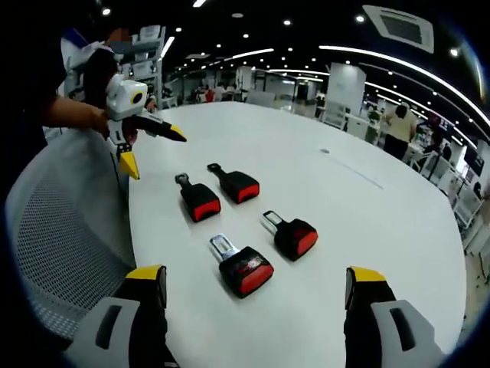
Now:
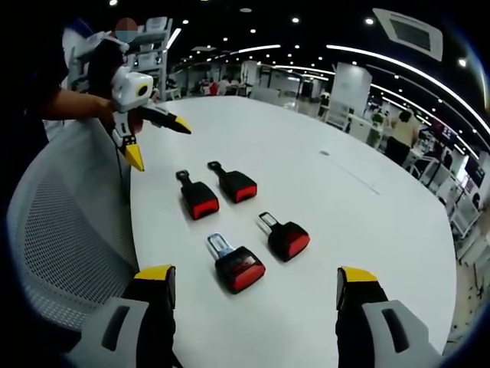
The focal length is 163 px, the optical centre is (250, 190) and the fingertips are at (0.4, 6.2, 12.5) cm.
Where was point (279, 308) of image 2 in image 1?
[289, 310]
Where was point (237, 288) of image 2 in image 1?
[244, 292]
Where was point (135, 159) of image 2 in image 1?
[130, 166]
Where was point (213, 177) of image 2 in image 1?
[214, 178]
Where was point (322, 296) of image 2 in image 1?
[333, 294]
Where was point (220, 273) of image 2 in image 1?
[226, 276]
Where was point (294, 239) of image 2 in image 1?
[302, 236]
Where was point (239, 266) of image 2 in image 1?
[244, 268]
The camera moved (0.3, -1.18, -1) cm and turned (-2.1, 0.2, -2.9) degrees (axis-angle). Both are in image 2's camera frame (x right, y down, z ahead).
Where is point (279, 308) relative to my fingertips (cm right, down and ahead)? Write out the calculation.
Same point in image 1: (289, 310)
Lens distortion: too large to triangulate
Estimated depth ≈ 16.1 cm
Right of the camera ≈ 3.5 cm
Down from the camera ≈ 14.7 cm
From the fingertips = (right, down, depth) − fingertips = (3.5, 14.7, 16.1) − (0.4, 6.2, 12.5) = (3.1, 8.5, 3.6) cm
If I closed now, would that point be between the fingertips? no
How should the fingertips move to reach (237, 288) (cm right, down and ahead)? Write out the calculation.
Same point in image 1: (244, 292)
Lens distortion: too large to triangulate
Estimated depth ≈ 16.8 cm
Right of the camera ≈ -1.6 cm
Down from the camera ≈ 11.7 cm
From the fingertips = (right, down, depth) − fingertips = (-1.6, 11.7, 16.8) − (0.4, 6.2, 12.5) = (-2.0, 5.5, 4.3) cm
If I closed now, would that point be between the fingertips? no
